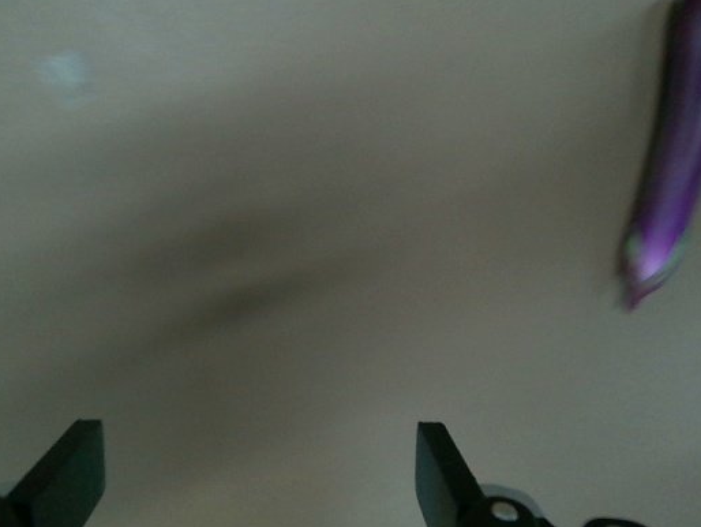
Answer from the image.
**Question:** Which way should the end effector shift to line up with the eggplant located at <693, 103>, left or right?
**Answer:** Right

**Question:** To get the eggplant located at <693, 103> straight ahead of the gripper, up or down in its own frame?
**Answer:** Up

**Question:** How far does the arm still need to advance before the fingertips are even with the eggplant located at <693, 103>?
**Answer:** 8.7 in

